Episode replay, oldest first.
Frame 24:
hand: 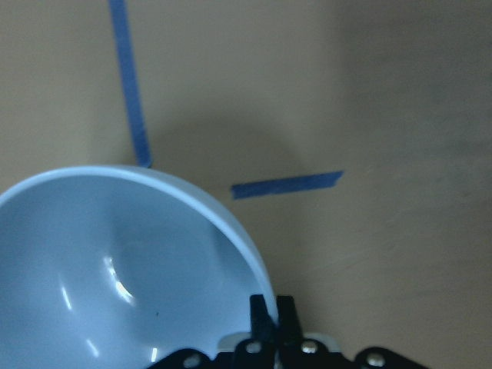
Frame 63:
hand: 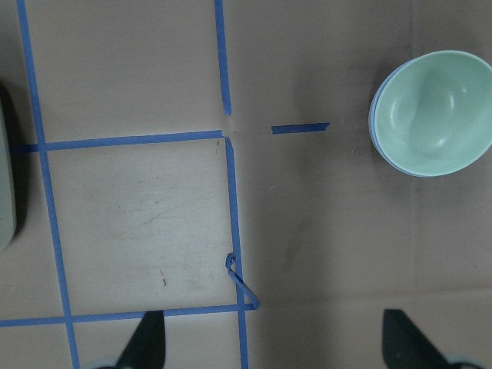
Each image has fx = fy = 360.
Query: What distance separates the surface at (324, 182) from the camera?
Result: 46.7 centimeters from the camera.
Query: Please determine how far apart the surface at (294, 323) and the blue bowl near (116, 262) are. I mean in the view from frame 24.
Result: It comes to 11.1 centimeters.
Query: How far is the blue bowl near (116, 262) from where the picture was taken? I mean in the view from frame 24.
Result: It's roughly 19.5 centimeters from the lens.
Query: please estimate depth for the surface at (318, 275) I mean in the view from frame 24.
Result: About 24.8 centimeters from the camera.
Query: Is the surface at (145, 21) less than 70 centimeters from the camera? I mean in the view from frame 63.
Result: Yes
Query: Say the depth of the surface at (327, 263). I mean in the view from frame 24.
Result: Around 24.6 centimeters.
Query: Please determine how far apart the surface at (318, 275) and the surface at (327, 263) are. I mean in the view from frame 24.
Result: Estimated: 1.0 centimeters.
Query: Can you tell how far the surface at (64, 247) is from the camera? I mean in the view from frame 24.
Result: The depth is 17.3 centimeters.
